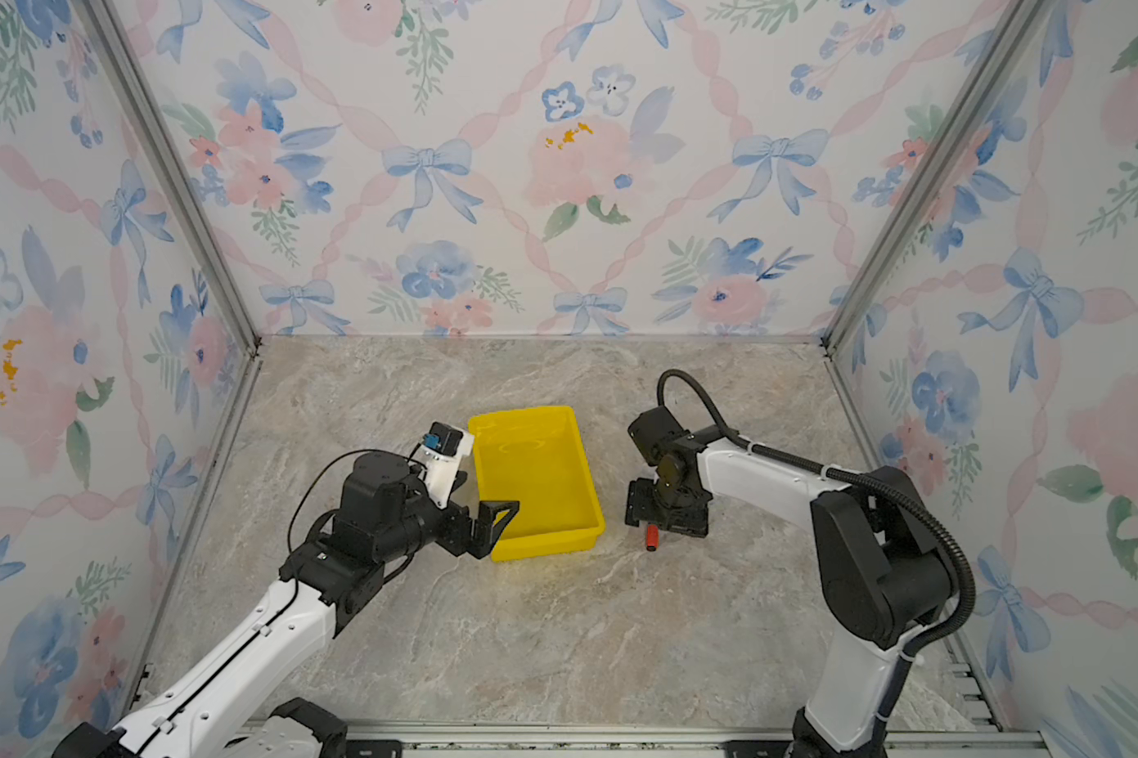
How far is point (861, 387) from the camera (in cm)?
118.3
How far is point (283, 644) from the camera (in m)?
0.51
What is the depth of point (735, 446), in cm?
67.7
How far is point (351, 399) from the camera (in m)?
1.13
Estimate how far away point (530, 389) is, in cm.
114.8
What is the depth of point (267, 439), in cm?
108.1
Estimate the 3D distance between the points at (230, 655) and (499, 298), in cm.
83.5
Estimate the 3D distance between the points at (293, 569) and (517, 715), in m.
0.41
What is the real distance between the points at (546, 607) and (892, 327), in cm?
79.5
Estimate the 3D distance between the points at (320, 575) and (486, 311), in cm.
73.1
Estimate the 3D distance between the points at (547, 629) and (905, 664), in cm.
44.9
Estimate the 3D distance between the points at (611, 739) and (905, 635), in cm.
40.5
